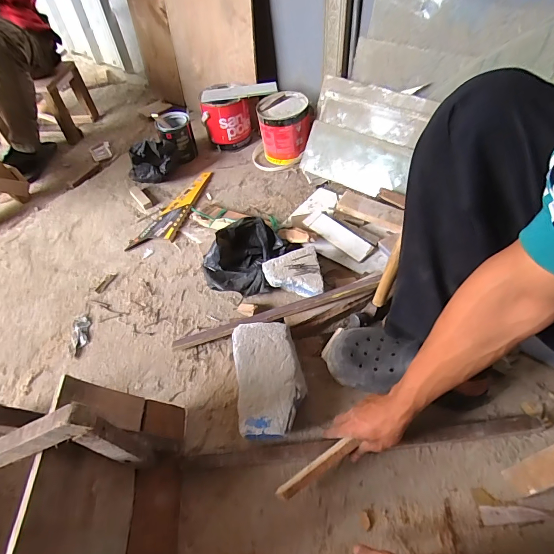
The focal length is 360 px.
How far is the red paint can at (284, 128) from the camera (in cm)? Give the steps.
Opposite edges: (284, 91), (284, 166)
Real size ≈ 23.3 cm
Size in the image = 166 - 91 = 75 px
Depth = focal length * real size / size in the image = 360 * 23.3 / 75 = 111.8 cm
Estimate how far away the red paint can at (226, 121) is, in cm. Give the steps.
Opposite edges: (201, 122), (251, 122)
Real size ≈ 16.7 cm
Size in the image = 251 - 201 = 50 px
Depth = focal length * real size / size in the image = 360 * 16.7 / 50 = 120.2 cm
